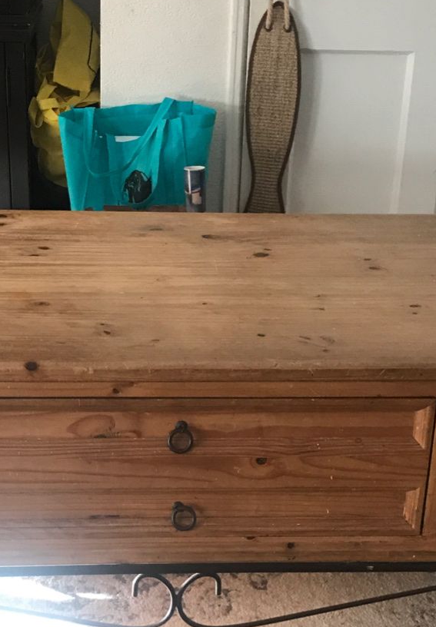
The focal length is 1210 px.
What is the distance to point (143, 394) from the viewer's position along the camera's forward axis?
1.60m

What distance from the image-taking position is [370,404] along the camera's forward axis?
165 centimetres

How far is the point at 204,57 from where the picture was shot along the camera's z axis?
117 inches

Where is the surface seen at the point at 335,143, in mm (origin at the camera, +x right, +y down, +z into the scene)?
(288, -414, 3039)

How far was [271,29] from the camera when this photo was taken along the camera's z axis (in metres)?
2.91

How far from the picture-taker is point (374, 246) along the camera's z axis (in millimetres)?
2133

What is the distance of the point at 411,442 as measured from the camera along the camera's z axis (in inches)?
66.1

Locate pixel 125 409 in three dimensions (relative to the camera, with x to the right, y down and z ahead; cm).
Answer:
(-12, 13, 161)

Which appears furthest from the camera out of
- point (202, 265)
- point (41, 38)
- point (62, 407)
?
point (41, 38)

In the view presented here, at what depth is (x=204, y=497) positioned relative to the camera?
5.48 feet

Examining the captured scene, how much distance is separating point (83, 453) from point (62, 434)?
0.14ft

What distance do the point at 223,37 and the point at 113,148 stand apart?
377 mm

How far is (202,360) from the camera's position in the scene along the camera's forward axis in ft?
5.22

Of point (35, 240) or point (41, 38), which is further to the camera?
point (41, 38)

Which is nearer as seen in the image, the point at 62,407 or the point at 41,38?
the point at 62,407

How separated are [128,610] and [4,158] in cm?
162

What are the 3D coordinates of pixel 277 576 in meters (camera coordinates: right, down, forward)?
(0.11, 0.47, 2.15)

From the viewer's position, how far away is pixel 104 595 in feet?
6.77

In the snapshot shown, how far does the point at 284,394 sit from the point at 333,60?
5.04 feet

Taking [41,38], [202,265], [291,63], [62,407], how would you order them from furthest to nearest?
[41,38] → [291,63] → [202,265] → [62,407]

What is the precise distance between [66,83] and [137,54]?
0.40m

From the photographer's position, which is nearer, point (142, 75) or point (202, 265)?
point (202, 265)

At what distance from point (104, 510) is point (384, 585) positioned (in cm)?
68
